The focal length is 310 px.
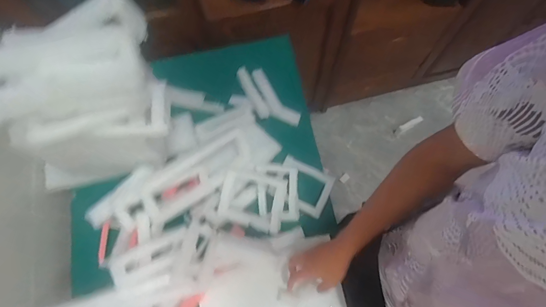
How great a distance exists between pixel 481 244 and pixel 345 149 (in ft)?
4.235

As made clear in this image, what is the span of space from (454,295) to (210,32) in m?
0.818

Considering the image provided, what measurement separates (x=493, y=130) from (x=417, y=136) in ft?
4.245

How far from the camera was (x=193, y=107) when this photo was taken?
0.774 meters

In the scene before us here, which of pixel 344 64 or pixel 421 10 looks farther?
pixel 344 64

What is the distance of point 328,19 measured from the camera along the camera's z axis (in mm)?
943

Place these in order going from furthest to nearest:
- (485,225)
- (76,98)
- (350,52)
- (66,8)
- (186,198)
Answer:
(350,52) → (66,8) → (186,198) → (76,98) → (485,225)

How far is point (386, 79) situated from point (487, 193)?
1274mm

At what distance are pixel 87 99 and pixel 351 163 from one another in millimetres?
1292

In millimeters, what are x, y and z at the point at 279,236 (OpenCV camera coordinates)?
(14, 174, 643)

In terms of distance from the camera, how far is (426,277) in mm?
368

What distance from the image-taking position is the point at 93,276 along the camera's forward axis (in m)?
0.664

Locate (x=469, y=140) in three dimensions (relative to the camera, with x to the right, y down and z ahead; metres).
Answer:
(0.208, -0.013, 0.325)

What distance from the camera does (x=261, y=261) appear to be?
647mm

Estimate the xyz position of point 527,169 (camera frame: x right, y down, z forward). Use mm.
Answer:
(183, 12, 221)

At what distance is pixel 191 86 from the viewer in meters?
0.798

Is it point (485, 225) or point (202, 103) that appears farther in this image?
point (202, 103)

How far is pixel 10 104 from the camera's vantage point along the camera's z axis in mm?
380

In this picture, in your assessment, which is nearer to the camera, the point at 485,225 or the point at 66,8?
the point at 485,225

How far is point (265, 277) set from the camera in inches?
25.42

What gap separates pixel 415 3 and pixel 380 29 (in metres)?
0.150

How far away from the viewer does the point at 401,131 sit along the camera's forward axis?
150.9 cm

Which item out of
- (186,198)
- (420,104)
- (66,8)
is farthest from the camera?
(420,104)
